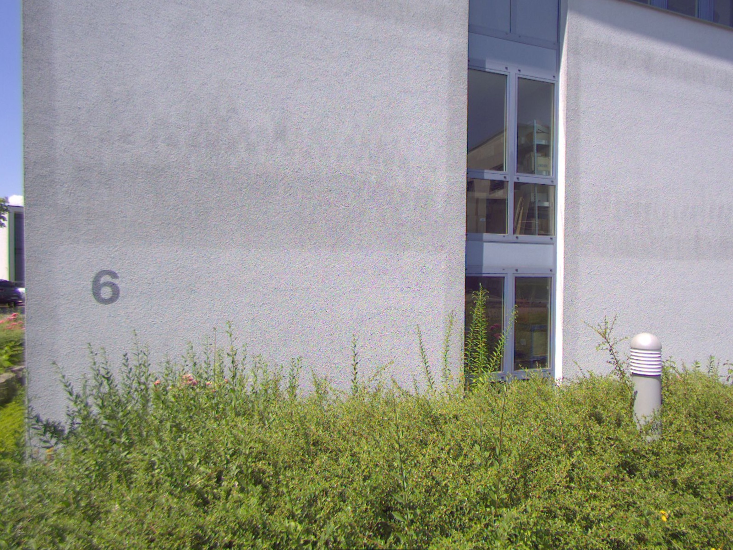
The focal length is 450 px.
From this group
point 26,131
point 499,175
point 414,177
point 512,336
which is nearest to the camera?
point 26,131

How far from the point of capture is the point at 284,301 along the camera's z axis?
243 inches

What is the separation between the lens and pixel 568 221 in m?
7.65

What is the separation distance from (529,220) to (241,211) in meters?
4.91

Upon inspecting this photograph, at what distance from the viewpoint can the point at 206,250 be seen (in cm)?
587

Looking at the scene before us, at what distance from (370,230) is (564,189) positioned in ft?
11.7

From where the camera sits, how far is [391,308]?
6.69 m

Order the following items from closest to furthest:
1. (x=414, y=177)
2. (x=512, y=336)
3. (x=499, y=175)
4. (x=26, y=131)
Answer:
(x=26, y=131) < (x=414, y=177) < (x=499, y=175) < (x=512, y=336)

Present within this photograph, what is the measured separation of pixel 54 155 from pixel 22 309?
173 centimetres

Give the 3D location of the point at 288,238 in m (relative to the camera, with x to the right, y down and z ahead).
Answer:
(-1.06, -0.48, 6.18)

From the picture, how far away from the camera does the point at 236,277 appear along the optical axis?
19.6ft

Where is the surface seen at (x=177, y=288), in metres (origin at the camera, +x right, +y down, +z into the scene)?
(-2.38, 0.17, 5.78)

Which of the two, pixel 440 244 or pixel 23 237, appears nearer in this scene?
pixel 23 237

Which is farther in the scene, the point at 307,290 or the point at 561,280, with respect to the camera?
the point at 561,280

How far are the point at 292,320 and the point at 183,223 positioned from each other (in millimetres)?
1825

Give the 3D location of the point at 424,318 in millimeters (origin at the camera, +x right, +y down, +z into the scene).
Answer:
(887, 634, 6818)

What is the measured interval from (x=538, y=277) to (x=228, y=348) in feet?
18.3

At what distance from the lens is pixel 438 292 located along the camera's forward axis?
6925mm

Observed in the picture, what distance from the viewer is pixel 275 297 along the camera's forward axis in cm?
614

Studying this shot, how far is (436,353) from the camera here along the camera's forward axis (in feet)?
22.6

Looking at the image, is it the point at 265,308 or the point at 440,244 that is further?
the point at 440,244

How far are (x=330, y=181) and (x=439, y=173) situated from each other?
1699 mm

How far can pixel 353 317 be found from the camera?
6.50 meters
